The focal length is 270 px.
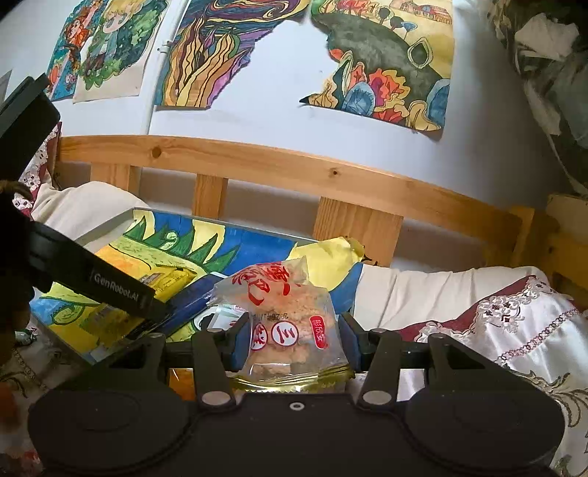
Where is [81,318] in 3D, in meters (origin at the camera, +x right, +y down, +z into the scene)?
(-0.223, 0.067, 0.213)

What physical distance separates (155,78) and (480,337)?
643 millimetres

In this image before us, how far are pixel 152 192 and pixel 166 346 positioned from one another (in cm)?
41.3

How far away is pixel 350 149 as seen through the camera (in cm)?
40.5

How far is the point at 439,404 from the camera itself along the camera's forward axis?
0.159 ft

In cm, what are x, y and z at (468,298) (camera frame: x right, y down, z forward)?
(17.6, 4.7, 24.1)

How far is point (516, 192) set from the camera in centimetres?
36.5

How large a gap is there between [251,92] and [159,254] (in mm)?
301

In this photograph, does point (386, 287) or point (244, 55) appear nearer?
point (386, 287)

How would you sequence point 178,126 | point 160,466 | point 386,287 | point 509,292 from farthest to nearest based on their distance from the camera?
point 178,126
point 386,287
point 509,292
point 160,466

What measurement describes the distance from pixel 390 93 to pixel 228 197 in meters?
0.31

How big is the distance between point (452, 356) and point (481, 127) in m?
0.46

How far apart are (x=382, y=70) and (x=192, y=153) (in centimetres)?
33.1

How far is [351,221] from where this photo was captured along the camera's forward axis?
0.37m

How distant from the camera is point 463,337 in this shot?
0.20 m

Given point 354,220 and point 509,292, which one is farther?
point 354,220

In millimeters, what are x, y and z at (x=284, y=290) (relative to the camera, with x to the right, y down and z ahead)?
(-7, 20, 149)

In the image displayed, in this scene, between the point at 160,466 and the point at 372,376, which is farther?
the point at 372,376

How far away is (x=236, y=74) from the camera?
39.4 cm

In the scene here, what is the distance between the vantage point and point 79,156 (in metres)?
0.41

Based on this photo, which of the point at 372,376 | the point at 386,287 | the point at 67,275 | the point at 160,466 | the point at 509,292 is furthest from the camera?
the point at 386,287

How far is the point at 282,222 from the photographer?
39.4 centimetres

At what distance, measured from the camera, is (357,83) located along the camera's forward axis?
37.6 centimetres
